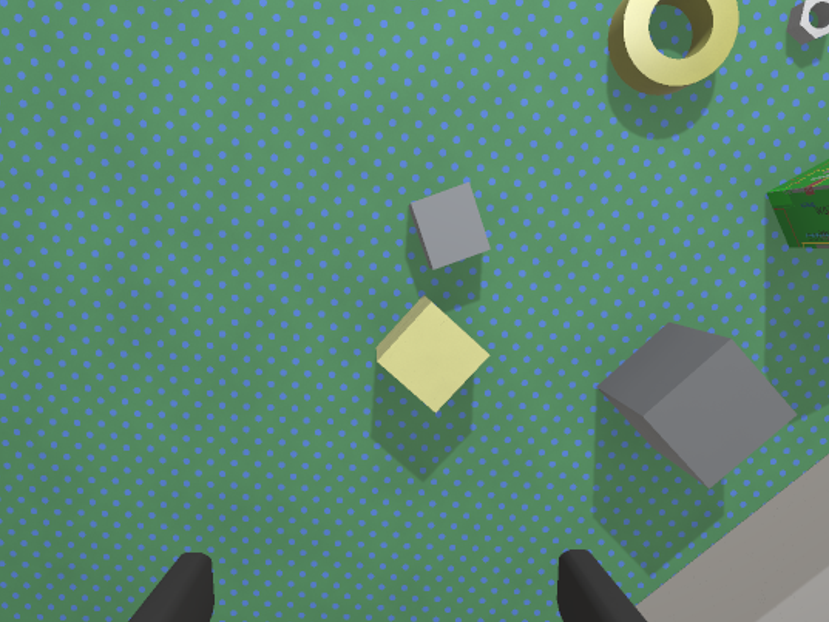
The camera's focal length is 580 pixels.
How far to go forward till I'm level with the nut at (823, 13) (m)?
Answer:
It's 0.221 meters.
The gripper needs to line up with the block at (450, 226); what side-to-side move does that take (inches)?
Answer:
1.3 inches to the right, approximately.
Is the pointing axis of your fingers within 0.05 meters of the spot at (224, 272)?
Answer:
no
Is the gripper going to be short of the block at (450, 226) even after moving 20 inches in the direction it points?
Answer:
no
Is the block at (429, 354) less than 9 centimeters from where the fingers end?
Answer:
no
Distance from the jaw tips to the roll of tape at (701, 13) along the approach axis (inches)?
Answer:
8.4 inches along the approach axis.
